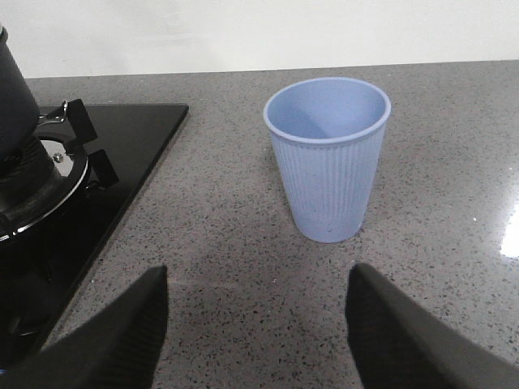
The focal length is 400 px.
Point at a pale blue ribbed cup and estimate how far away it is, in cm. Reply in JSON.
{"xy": [325, 121], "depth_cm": 30.5}
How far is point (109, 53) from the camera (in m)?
0.589
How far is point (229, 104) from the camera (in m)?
0.506
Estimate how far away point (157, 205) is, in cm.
37.7
